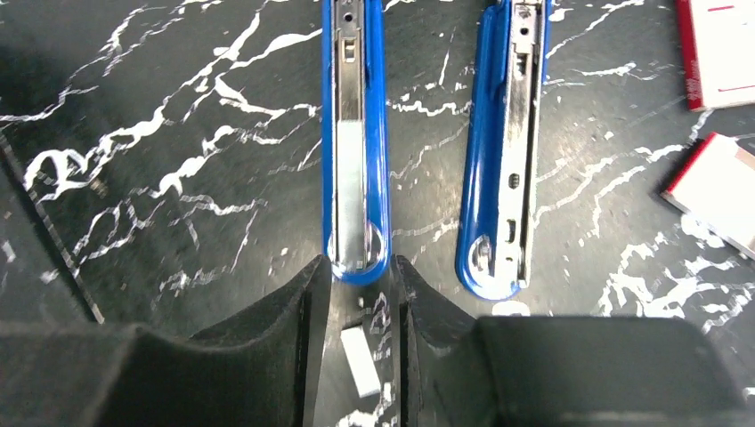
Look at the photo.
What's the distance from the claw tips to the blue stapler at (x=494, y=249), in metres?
About 0.071m.
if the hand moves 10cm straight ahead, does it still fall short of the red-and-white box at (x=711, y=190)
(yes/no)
no
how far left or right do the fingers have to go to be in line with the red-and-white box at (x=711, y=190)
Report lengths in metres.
Looks like 0.179m to the right.
